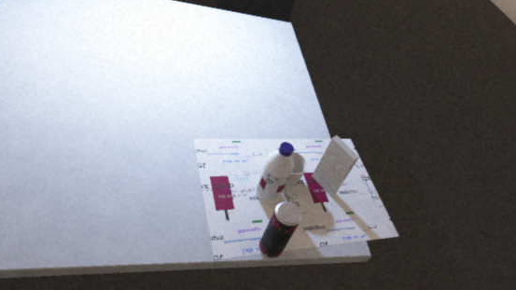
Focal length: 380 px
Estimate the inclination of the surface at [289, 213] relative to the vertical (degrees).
90
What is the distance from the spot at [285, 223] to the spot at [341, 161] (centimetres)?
25
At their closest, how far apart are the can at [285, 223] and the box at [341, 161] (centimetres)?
20
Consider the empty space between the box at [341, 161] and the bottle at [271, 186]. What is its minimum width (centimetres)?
11
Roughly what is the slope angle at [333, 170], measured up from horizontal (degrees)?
90
